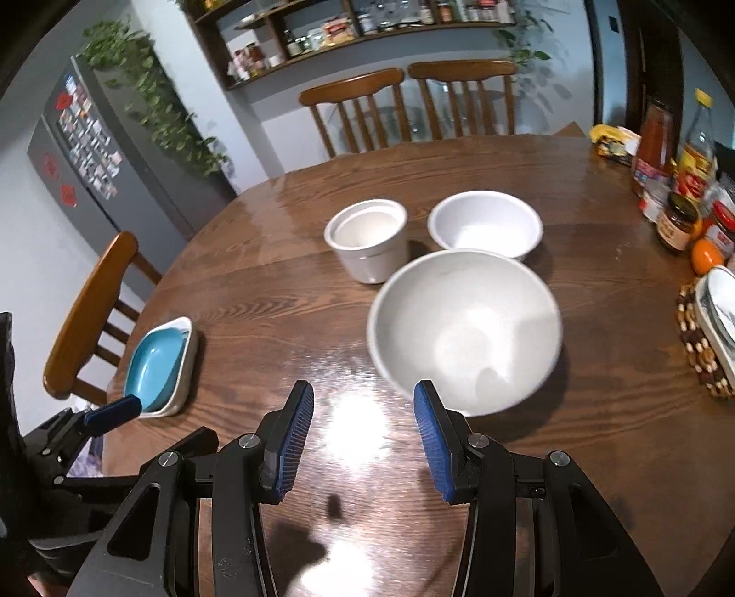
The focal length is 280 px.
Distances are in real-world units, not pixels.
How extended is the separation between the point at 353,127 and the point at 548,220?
1.05 meters

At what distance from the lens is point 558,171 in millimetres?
350

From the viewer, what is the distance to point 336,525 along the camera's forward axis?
17.6 centimetres

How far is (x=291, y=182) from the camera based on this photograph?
0.56 metres

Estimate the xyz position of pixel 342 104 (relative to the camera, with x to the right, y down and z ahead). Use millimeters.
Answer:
(-91, -863, 928)

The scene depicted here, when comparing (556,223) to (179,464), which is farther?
(556,223)

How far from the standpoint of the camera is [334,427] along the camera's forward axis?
227 millimetres

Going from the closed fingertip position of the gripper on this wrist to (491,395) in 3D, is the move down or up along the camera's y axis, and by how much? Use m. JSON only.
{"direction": "down", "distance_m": 0.028}

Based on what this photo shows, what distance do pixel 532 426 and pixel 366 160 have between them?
0.54 meters

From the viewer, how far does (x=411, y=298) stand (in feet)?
0.75

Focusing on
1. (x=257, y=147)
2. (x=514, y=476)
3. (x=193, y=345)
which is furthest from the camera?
(x=257, y=147)

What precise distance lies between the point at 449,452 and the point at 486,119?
1.28m

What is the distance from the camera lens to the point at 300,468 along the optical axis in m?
0.21

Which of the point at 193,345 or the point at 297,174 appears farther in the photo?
the point at 297,174

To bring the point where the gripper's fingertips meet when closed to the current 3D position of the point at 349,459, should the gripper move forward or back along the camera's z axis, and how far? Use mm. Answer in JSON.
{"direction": "forward", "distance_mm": 78}

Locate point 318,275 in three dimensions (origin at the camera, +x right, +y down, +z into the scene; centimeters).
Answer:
(-5.8, -4.8, 34.6)

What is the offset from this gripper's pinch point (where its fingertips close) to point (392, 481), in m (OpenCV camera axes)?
(0.020, 0.090, 0.059)

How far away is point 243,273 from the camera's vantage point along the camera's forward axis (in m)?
0.40

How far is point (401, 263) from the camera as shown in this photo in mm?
291

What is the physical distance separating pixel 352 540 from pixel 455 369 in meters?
0.16

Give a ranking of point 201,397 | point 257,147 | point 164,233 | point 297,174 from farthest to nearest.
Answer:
point 257,147 > point 164,233 > point 297,174 > point 201,397

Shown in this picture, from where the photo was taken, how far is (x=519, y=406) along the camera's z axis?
0.633ft

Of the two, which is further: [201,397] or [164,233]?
[164,233]

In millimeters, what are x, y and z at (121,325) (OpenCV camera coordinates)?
(-1418, 65, 1192)

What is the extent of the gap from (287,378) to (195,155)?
1310 millimetres

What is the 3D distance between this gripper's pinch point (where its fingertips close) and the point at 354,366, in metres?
0.13

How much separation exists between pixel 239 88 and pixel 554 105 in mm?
1536
